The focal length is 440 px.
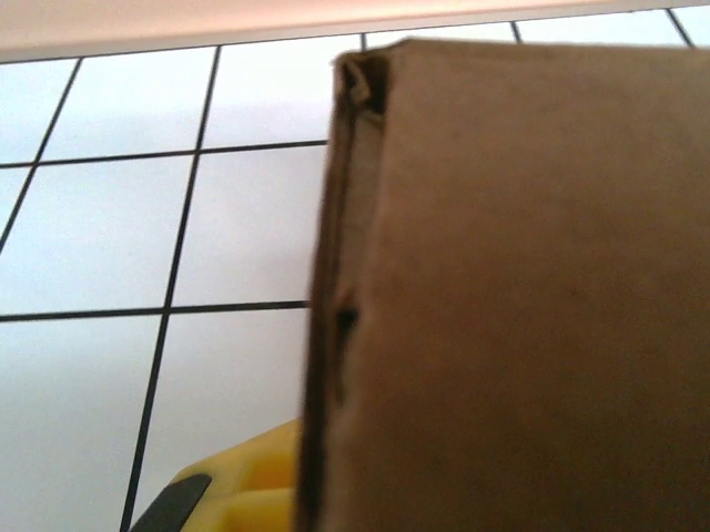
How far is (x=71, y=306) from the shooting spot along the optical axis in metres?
0.212

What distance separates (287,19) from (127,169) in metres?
0.163

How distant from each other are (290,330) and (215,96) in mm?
169

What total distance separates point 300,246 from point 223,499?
0.542 ft

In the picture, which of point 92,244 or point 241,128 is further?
point 241,128

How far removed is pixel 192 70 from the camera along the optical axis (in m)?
0.291

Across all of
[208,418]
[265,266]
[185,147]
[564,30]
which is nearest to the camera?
[208,418]

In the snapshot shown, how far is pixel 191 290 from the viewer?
0.693 feet

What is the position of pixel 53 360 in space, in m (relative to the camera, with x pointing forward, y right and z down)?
(0.199, -0.137, 0.042)

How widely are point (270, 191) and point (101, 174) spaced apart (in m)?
0.103

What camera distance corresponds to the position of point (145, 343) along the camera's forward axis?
200 mm

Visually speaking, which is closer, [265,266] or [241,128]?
[265,266]

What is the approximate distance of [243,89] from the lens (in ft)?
0.912

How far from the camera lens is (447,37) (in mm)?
286

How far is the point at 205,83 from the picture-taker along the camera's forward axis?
283mm

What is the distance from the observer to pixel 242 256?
0.716ft

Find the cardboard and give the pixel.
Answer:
[521, 299]

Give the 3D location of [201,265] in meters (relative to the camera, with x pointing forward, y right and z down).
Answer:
(0.218, -0.075, -0.002)
